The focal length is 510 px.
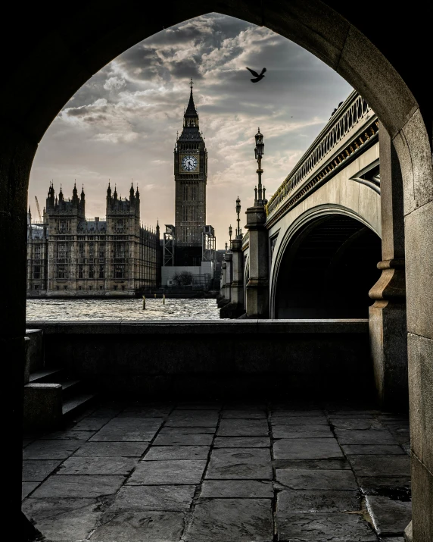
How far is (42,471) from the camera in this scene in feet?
11.6

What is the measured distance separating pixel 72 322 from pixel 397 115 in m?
4.79

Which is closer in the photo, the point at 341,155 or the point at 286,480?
the point at 286,480

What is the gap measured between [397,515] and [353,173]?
741cm

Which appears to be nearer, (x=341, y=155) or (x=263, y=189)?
(x=341, y=155)

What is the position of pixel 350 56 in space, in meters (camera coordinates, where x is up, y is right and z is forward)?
(1.04, 0.65, 2.49)

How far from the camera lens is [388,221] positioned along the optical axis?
5.65m

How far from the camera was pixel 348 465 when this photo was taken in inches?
141

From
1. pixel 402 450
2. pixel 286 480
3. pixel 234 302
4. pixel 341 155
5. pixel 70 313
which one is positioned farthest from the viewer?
pixel 70 313

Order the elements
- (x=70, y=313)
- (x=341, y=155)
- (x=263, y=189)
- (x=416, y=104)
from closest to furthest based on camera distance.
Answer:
(x=416, y=104) → (x=341, y=155) → (x=263, y=189) → (x=70, y=313)

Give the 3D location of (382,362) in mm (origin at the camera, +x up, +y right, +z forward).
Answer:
(-969, 1759, 5422)

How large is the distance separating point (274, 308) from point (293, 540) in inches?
796

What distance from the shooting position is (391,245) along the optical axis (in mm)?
5586

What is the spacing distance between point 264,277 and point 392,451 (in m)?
19.8

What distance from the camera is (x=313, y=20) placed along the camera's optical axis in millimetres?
2471

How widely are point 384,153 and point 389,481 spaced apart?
391 centimetres

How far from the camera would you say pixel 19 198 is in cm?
259

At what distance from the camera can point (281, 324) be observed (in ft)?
19.6

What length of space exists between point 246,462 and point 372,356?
105 inches

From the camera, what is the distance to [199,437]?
4.32 m

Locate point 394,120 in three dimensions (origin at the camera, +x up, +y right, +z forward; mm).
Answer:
(706, 836, 2412)

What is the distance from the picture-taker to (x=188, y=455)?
12.6 feet

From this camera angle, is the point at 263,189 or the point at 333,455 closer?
the point at 333,455
